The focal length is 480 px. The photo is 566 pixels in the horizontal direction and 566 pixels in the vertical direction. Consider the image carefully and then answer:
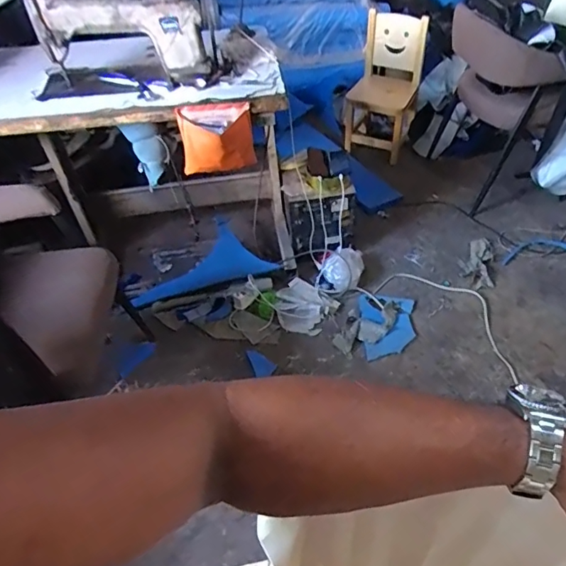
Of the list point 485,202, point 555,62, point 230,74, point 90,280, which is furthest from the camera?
point 485,202

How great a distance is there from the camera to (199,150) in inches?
59.01

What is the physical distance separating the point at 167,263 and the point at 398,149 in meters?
1.38

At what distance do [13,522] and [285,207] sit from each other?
5.919 ft

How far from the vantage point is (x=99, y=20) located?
1.35m

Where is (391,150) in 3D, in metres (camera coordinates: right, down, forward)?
(0.581, -0.701, 2.566)

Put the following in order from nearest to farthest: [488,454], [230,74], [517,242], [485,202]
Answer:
[488,454] → [230,74] → [517,242] → [485,202]

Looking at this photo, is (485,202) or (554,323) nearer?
(554,323)

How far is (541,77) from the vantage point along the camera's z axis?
5.831ft

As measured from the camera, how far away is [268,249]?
2205mm

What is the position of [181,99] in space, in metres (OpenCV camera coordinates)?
(-0.285, -0.520, 1.436)

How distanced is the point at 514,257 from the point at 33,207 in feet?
5.81

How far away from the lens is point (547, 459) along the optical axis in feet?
0.87

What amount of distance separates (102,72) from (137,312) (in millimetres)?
812

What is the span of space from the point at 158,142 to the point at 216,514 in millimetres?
1089

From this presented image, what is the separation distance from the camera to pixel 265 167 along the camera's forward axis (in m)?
1.99

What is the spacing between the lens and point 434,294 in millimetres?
1886

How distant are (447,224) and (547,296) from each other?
1.791ft

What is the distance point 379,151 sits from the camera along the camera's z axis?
2.67m

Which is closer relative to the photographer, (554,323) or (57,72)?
(57,72)

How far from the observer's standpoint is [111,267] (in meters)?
1.41

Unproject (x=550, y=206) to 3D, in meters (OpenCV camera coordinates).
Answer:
(1.266, -0.362, 2.207)
